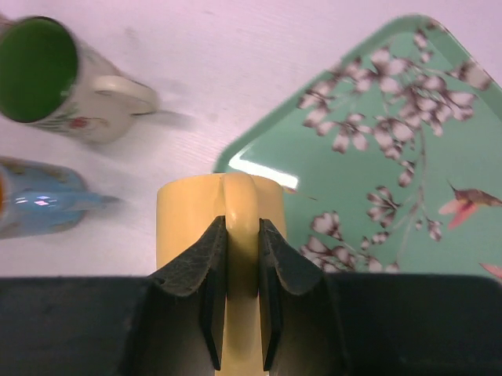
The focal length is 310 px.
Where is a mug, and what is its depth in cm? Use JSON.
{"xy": [60, 88], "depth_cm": 38.0}
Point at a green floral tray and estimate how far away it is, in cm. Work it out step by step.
Position in the image: (384, 149)
Edges: (313, 80), (489, 274)
Size in pixels = √((489 − 313)² + (274 − 80)²) = 262 px
True size ≈ 28.2 cm
Depth = focal length × true size / size in pixels = 310 × 28.2 / 262 = 33.4 cm
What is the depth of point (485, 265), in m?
0.32
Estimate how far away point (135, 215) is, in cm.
37.6
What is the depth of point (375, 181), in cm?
34.0
